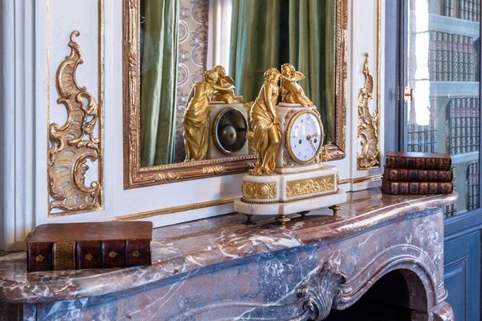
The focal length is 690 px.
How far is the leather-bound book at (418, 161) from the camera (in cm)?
248.8
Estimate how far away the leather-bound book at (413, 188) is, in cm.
248.4
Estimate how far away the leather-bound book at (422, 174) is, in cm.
249.2
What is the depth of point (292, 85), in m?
2.096
